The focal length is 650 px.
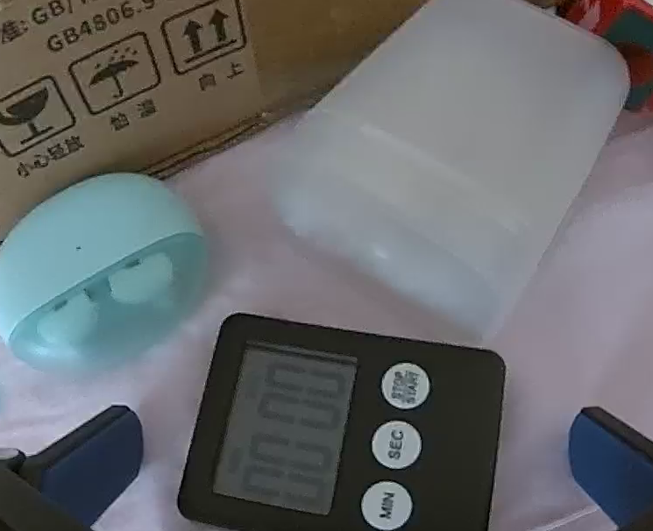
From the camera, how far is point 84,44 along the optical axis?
0.439 feet

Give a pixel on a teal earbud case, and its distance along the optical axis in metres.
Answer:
(97,269), 0.146 metres

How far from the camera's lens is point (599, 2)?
0.155 meters

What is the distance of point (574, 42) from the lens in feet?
0.499

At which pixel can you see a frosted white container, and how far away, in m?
[450, 144], 0.138 m

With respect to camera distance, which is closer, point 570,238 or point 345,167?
point 345,167

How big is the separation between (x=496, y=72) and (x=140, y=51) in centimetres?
8.4

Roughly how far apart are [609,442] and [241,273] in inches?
3.88

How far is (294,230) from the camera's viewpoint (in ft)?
0.521

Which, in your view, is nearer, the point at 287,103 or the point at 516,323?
the point at 516,323

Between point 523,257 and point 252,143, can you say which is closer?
point 523,257

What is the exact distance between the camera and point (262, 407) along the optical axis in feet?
0.468

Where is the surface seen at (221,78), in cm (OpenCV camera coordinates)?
(-2.8, -4.9, 16.5)

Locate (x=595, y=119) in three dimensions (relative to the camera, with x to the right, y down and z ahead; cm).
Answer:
(6.5, -3.5, 14.5)

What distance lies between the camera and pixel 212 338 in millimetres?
160

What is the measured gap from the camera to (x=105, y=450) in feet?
0.395

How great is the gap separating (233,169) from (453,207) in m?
0.074

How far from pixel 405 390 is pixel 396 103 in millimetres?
64

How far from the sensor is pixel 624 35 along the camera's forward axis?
15.1 centimetres

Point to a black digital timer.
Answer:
[341,436]
